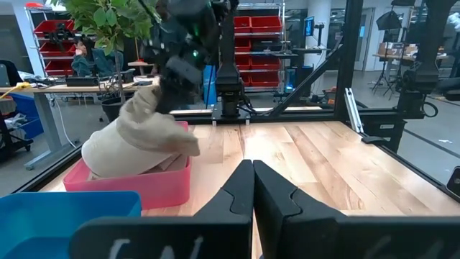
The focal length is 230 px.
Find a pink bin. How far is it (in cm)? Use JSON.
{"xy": [155, 185], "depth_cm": 37.1}
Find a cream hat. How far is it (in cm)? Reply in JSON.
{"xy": [136, 140], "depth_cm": 37.3}
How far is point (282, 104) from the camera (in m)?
0.793
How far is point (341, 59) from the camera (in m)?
0.713
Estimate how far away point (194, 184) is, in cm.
44.3
